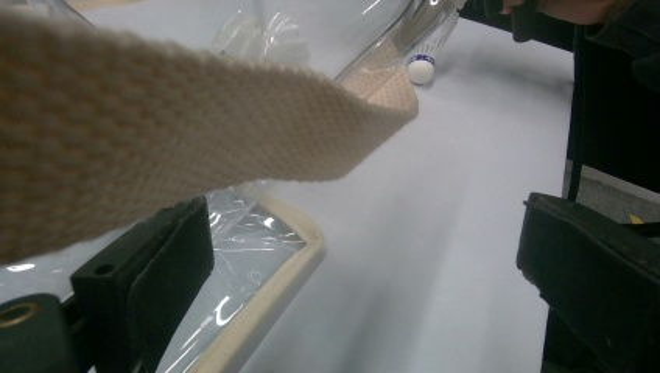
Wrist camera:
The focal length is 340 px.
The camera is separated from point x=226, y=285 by 0.159m.
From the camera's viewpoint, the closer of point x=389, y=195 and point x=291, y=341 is point x=291, y=341.
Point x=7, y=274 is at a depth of 0.152m.
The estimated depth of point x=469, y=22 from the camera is 0.536m.
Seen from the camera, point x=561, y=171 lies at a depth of 0.276m.
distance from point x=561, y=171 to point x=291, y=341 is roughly 0.256m
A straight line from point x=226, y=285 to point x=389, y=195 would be 0.119m long.
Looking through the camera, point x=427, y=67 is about 0.344m away.
